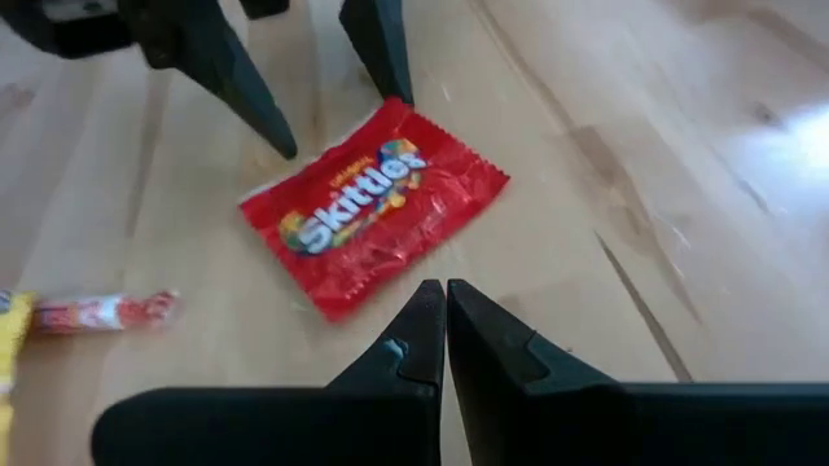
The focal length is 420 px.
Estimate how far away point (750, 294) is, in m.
0.124
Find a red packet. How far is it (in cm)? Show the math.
Position in the image: (350, 220)
Opposite edges: (285, 265), (451, 137)
Size in the image = √((451 − 285)² + (265 − 137)²) = 210 px
Real size ≈ 8.3 cm
Distance from the camera = focal length × real size ÷ size in the image = 420 × 8.3 ÷ 210 = 16.6 cm
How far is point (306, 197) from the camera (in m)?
0.166
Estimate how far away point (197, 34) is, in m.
0.149
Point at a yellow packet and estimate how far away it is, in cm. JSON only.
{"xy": [21, 312], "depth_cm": 14.0}
